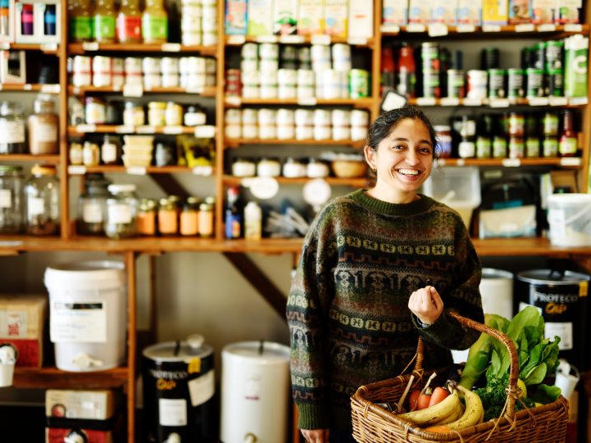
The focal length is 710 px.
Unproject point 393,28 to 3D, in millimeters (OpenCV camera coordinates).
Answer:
(520, -1031, 3777)

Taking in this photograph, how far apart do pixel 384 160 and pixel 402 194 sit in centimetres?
11

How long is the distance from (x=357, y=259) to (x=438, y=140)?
20.7 inches

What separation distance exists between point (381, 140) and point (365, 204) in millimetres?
194

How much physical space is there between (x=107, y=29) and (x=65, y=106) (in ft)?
1.53

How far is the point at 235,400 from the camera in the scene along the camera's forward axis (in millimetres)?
3543

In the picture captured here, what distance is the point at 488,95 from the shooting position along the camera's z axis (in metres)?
3.95

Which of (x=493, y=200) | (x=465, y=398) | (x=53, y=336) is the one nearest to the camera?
(x=465, y=398)

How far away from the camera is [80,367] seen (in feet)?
11.1

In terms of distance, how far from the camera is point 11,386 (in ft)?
11.1

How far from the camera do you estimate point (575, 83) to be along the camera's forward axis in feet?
12.6

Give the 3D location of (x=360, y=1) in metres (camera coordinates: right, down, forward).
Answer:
(0.35, -1.18, 3.79)

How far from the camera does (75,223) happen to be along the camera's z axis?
3.92m

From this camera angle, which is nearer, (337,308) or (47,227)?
(337,308)

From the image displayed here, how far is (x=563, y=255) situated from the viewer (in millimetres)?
3673

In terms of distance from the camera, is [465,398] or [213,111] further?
[213,111]

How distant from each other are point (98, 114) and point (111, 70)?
24 cm

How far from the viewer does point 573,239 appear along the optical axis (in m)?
3.69

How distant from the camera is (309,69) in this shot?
397cm

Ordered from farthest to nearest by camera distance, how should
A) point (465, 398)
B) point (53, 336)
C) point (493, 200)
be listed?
point (493, 200) → point (53, 336) → point (465, 398)

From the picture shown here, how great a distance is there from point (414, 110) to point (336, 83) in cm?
174

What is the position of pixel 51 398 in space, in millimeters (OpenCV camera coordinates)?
(-1210, 877, 3474)
